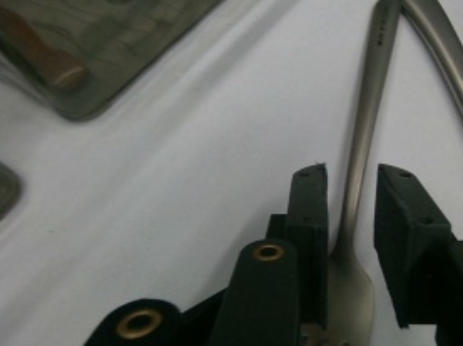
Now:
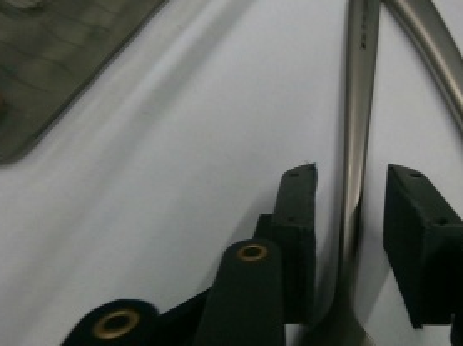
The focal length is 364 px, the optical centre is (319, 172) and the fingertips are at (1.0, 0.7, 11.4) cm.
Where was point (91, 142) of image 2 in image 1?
[150, 109]
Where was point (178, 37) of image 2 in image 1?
[226, 32]
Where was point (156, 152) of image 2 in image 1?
[202, 121]
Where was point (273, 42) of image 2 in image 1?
[306, 40]
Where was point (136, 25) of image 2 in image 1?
[194, 21]
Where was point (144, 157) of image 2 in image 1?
[192, 124]
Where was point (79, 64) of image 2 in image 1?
[145, 48]
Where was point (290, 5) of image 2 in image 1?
[322, 12]
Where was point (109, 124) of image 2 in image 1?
[166, 97]
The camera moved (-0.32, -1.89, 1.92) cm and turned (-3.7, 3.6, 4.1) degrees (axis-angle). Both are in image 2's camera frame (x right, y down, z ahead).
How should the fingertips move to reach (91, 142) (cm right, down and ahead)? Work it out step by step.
Same point in image 1: (150, 109)
Lens distortion: small
With the camera's turn undone = (150, 109) rotated by (3.7, -3.6, -4.1) degrees = (114, 96)
Disparity in y = 96 - 142 = -46 px
Pixels from centre = 96 - 172 = -76 px
Depth = (focal length · move down - pixels from centre · move ahead) / disparity = (364 · (-1.89) - (-76) · 1.92) / (-46) = (-687.96 - (-145.92)) / (-46) = -542.04 / (-46) = 11.8 cm
Right of the camera = (x - centre x) · depth / focal length = (91 - 319) · 11.8 / 364 = -7.4 cm
Down from the camera = (y - centre y) · depth / focal length = (142 - 172) · 11.8 / 364 = -1.0 cm
Offset = (right, down, depth) - fingertips = (-7.4, -1.0, 11.8) - (1.0, 0.7, 11.4) = (-8.4, -1.7, 0.4) cm
Between the fingers? no
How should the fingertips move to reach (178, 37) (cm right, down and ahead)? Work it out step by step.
Same point in image 1: (226, 32)
Lens distortion: small
With the camera's turn undone = (226, 32) rotated by (3.7, -3.6, -4.1) degrees = (187, 10)
Disparity in y = 10 - 37 = -27 px
Pixels from centre = 10 - 172 = -162 px
Depth = (focal length · move down - pixels from centre · move ahead) / disparity = (364 · (-1.89) - (-162) · 1.92) / (-27) = (-687.96 - (-311.04)) / (-27) = -376.92 / (-27) = 14.0 cm
Right of the camera = (x - centre x) · depth / focal length = (178 - 319) · 14.0 / 364 = -5.4 cm
Down from the camera = (y - centre y) · depth / focal length = (37 - 172) · 14.0 / 364 = -5.2 cm
Offset = (right, down, depth) - fingertips = (-5.4, -5.2, 14.0) - (1.0, 0.7, 11.4) = (-6.4, -5.9, 2.6) cm
Between the fingers? no
